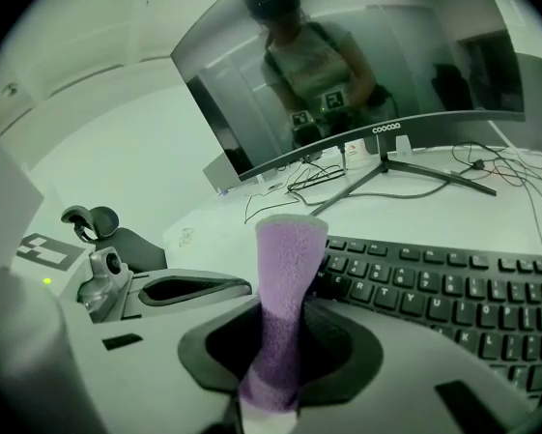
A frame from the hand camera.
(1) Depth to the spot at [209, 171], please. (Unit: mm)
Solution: 1108 mm
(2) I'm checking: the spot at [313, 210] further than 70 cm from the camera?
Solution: no
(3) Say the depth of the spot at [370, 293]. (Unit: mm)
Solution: 85 mm
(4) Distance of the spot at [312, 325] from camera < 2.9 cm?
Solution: no
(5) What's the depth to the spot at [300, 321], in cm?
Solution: 8.2 cm
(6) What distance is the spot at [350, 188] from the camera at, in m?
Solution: 0.252 m
